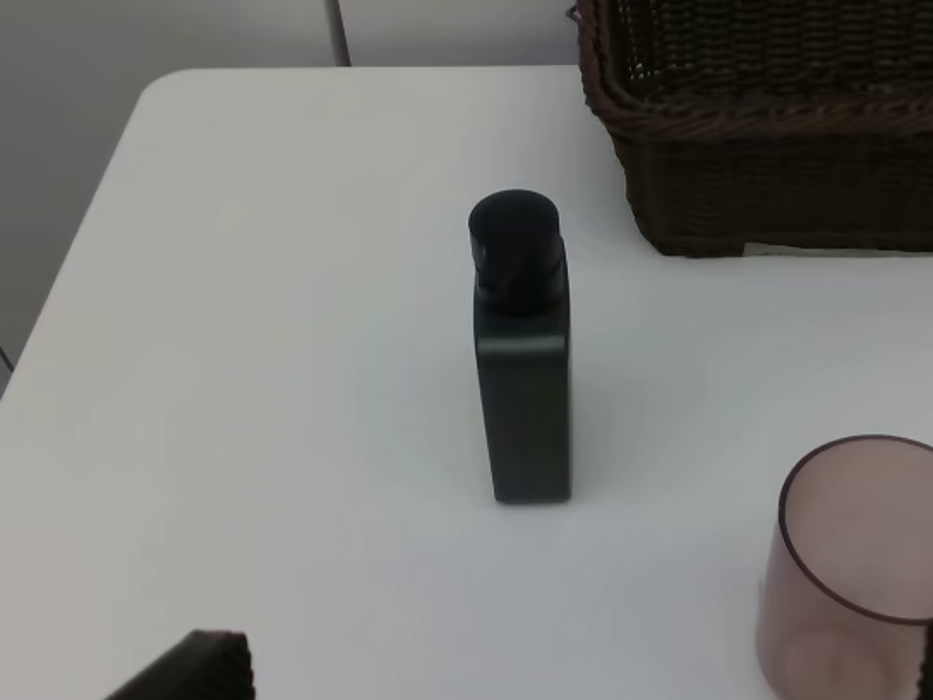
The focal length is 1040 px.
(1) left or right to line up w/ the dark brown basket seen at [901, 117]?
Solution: Right
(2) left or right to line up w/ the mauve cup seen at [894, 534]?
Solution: Right
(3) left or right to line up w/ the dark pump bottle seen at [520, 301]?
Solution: Left
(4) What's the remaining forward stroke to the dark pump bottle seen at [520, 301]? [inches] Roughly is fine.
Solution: 9 inches
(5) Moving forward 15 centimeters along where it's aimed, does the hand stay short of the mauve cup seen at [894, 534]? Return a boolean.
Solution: True
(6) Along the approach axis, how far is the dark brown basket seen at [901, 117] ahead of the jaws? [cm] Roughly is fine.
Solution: 35 centimeters
